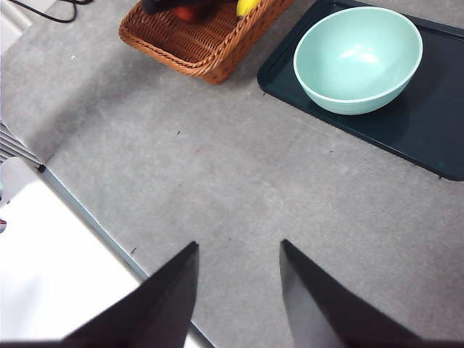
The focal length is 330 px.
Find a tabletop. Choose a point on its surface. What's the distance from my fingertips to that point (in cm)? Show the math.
Where the fingertips would meet: at (240, 251), depth ≈ 12.3 cm
Tabletop: at (239, 182), depth ≈ 37.1 cm
Forward = object depth - fingertip depth = 37.1 - 12.3 = 24.8 cm
Right of the fingertips ≈ 0.1 cm
Down from the fingertips ≈ -1.9 cm
Distance = √(forward² + right² + down²) = √(24.8² + 0.1² + (-1.9)²) = 24.9 cm
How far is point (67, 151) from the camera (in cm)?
48.1
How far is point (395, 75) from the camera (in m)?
0.35
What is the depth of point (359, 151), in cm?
34.4
